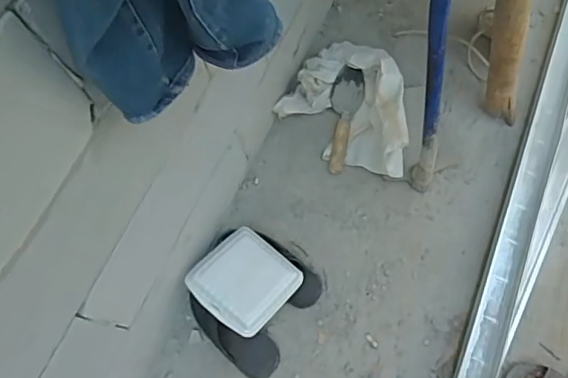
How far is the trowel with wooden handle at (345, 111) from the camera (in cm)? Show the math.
Edges: (357, 68), (330, 173)
True size: about 27.3 cm
Size in pixels = sqrt((357 - 330)^2 + (173 - 68)^2) = 108 px
Focal length: about 520 px
Depth = focal length * true size / size in pixels = 520 * 27.3 / 108 = 131.4 cm
